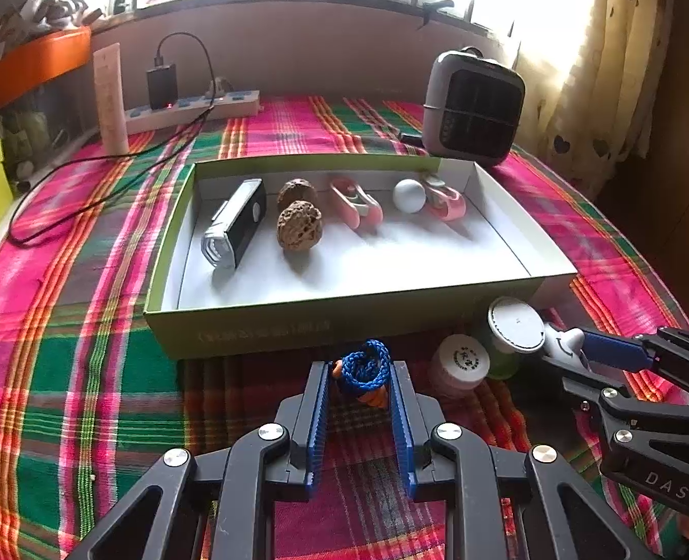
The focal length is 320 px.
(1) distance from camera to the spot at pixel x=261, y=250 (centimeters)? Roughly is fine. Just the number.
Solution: 20
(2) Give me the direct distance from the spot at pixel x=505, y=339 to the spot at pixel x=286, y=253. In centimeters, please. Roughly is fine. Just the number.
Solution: 14
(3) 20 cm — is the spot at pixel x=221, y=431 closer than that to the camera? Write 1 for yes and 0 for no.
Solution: 1
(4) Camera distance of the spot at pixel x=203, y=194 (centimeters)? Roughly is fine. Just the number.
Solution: 23
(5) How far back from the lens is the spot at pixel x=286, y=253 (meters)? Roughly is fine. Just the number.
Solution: 0.20
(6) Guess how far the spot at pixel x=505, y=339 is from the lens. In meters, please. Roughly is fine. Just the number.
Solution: 0.13
